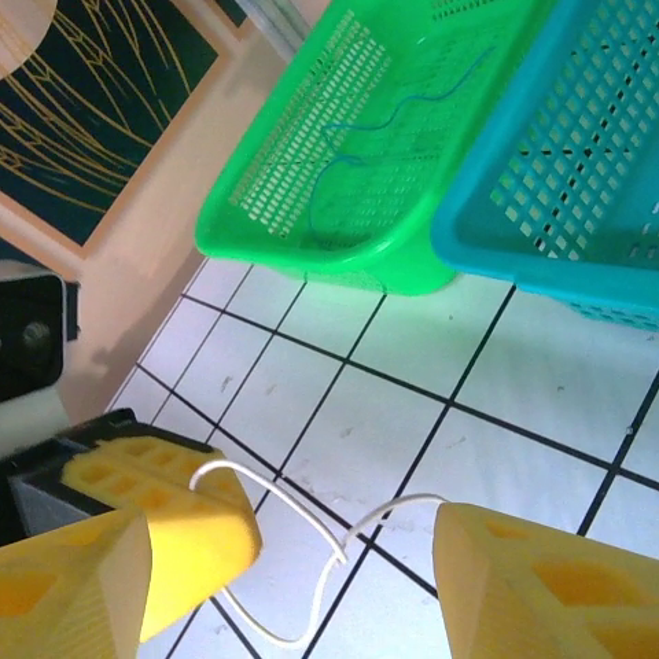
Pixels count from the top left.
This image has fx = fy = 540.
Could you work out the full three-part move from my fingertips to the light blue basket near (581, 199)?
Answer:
right 17.1 centimetres, up 0.4 centimetres and forward 24.3 centimetres
